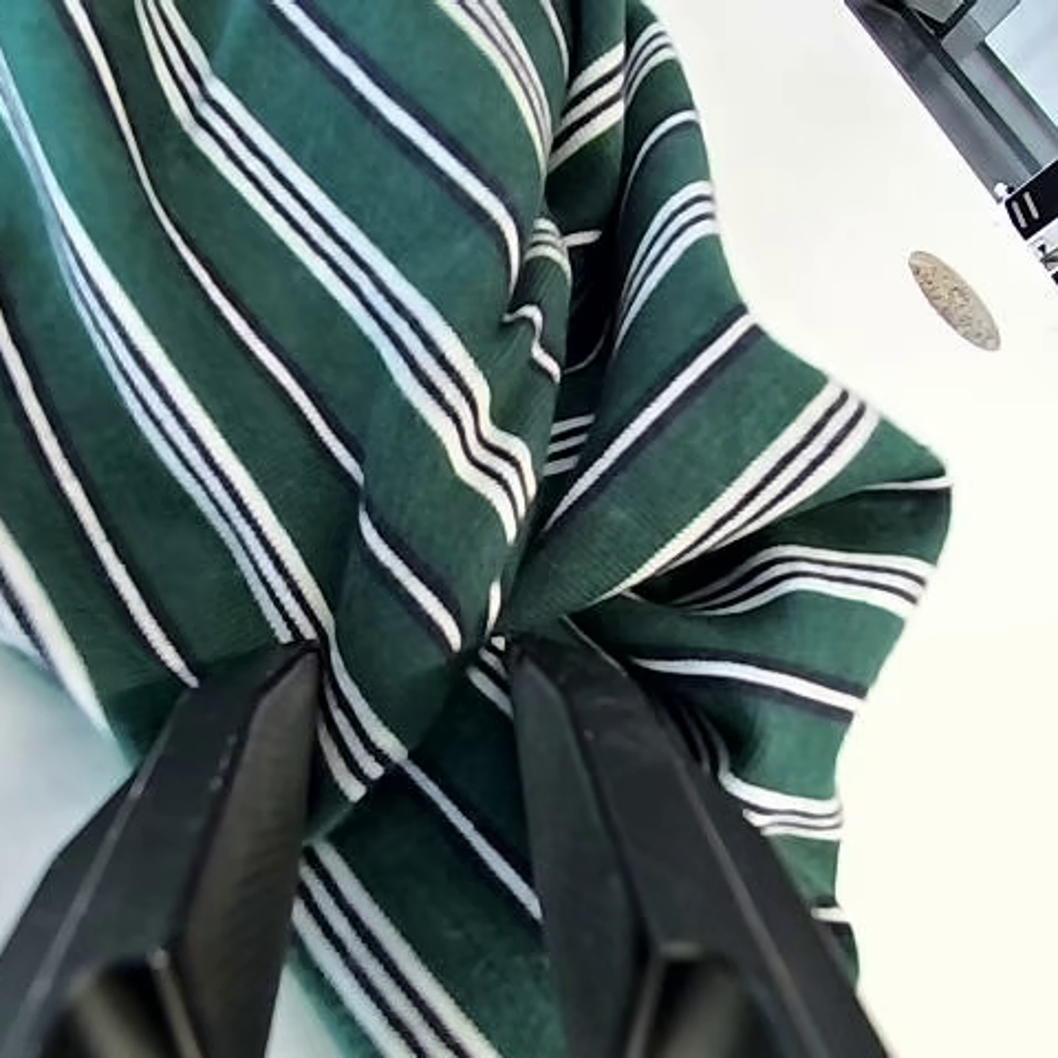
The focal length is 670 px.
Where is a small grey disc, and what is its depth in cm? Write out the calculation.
Pixel: (957, 296)
Edge pixels: (914, 251), (996, 350)
Size in the image = √((996 - 914)² + (350 - 251)²) = 129 px
Physical size ≈ 5.3 cm
Depth = focal length × physical size / size in the image = 670 × 5.3 / 129 = 27.5 cm
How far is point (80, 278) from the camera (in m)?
0.104
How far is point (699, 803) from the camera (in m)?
0.062
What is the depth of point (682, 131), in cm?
12.5
